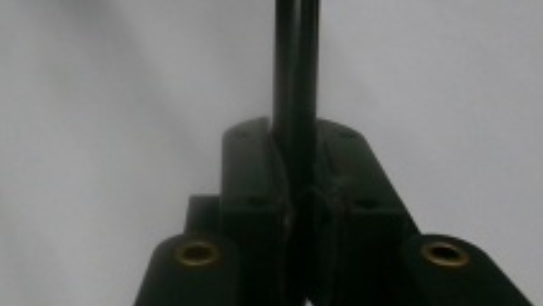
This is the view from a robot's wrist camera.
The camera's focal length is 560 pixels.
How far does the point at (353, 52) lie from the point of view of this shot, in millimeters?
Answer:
272 mm
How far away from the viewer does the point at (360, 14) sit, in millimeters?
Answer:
288 mm
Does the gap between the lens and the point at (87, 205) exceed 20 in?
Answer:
no
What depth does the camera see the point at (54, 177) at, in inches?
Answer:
8.1 in
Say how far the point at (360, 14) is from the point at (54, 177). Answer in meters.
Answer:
0.172 m
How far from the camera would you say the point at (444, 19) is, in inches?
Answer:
11.7 in
